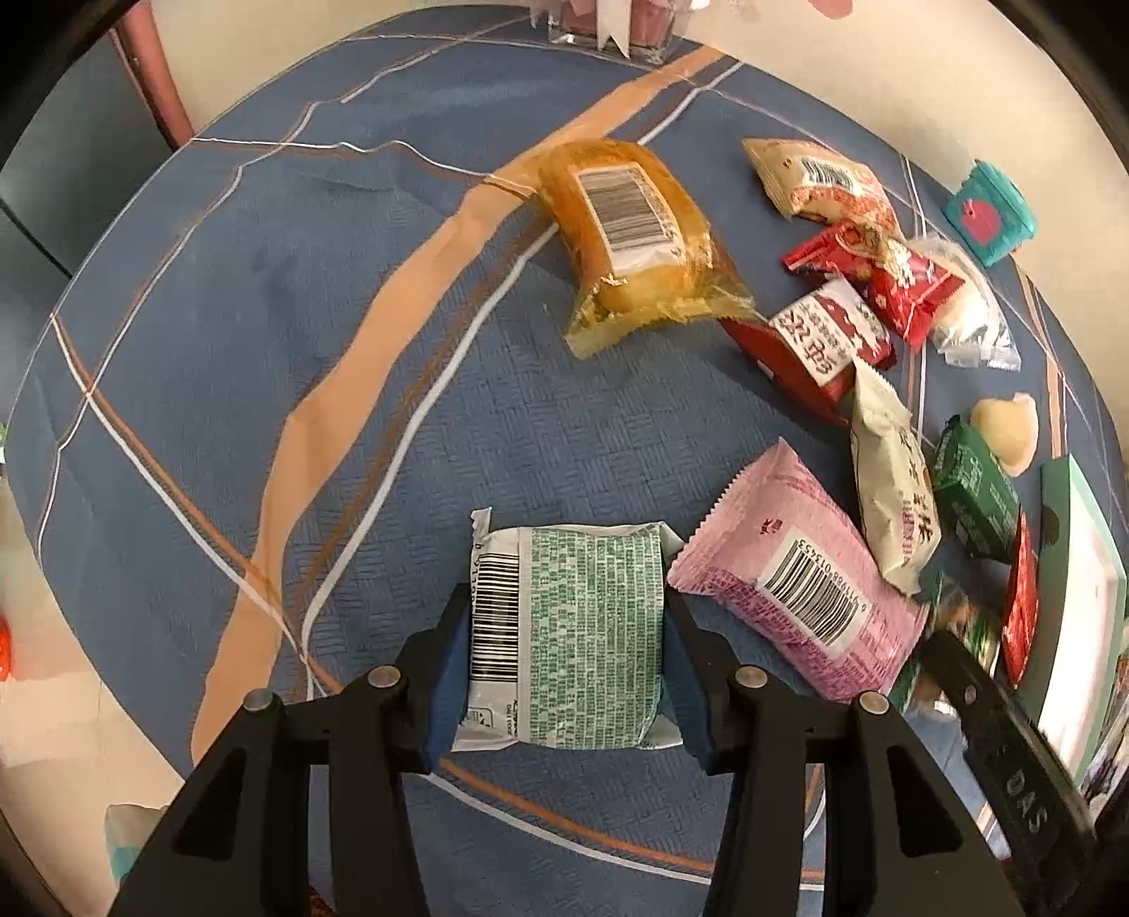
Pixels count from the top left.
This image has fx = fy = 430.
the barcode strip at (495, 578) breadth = 0.4 inches
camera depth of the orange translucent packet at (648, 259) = 4.2 inches
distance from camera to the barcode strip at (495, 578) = 4.0 inches
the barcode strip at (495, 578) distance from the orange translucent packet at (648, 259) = 3.7 inches
